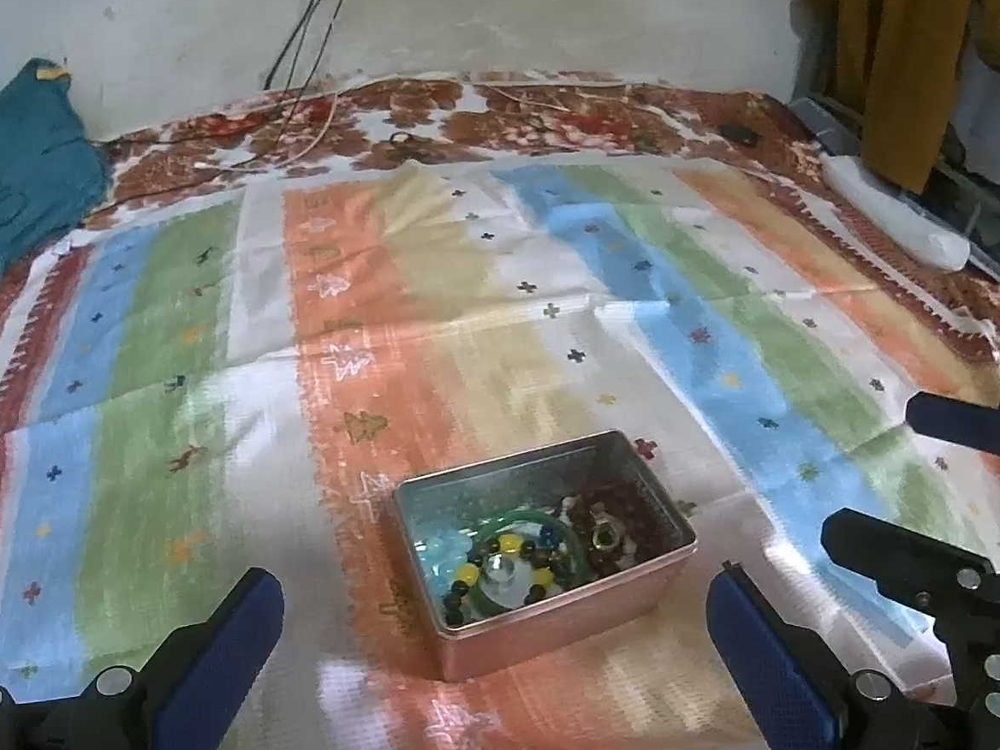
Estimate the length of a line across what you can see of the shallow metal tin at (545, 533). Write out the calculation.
Real span ≈ 10.7 cm
Edge pixels: (521, 452), (578, 638)
Span in pixels = √((578 − 521)² + (638 − 452)²) = 195 px
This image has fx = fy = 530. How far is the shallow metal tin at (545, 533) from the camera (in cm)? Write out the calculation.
Depth = focal length × real span / span in pixels = 530 × 10.7 / 195 = 29.1 cm
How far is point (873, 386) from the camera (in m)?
0.458
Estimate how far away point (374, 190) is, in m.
0.648
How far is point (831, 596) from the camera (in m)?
0.279
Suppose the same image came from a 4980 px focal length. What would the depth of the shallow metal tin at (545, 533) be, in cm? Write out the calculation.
Depth = focal length × real span / span in pixels = 4980 × 10.7 / 195 = 273.3 cm
